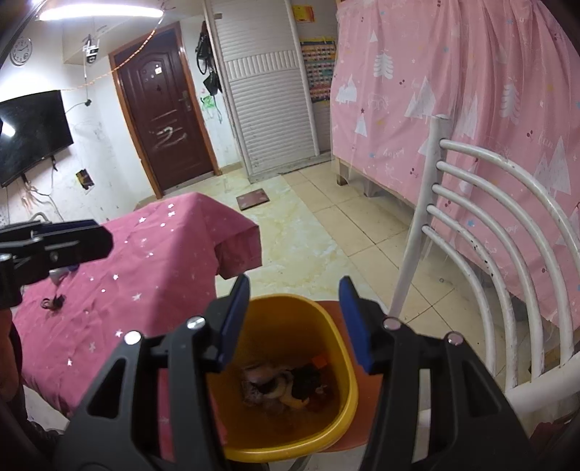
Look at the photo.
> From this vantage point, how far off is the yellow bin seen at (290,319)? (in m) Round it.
Approx. 0.3 meters
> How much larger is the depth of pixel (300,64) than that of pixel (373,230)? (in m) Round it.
Approx. 0.3 meters
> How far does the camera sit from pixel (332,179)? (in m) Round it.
Approx. 1.9 meters
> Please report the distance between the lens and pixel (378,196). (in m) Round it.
Approx. 1.5 meters
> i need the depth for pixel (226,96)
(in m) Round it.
Approx. 1.6 meters
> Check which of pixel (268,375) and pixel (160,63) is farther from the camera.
Pixel (160,63)
